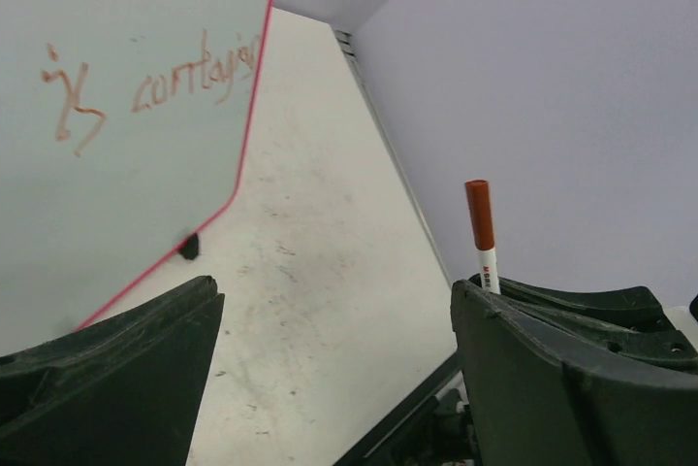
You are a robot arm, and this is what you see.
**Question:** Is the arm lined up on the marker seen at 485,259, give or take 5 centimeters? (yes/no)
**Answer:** no

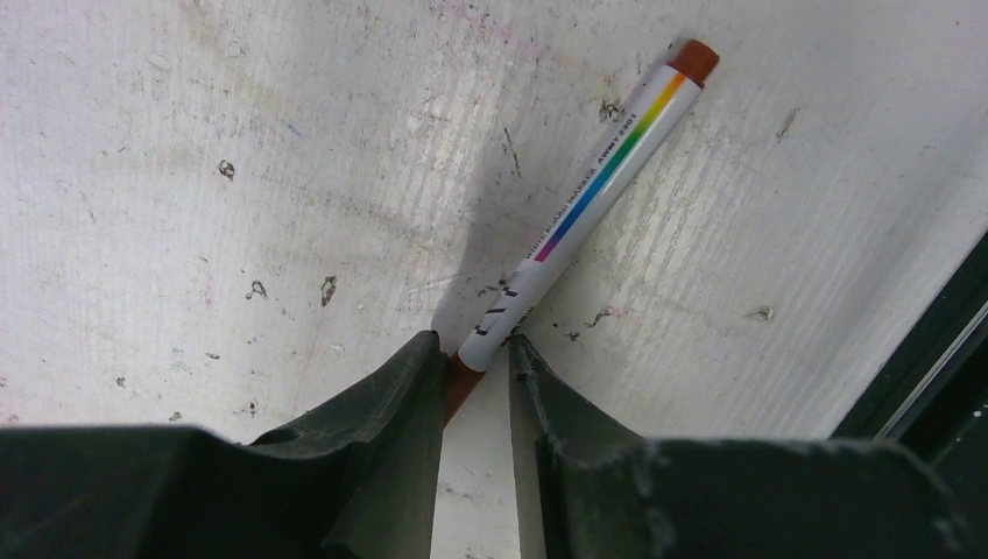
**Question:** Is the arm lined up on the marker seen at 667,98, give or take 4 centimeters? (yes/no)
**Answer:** no

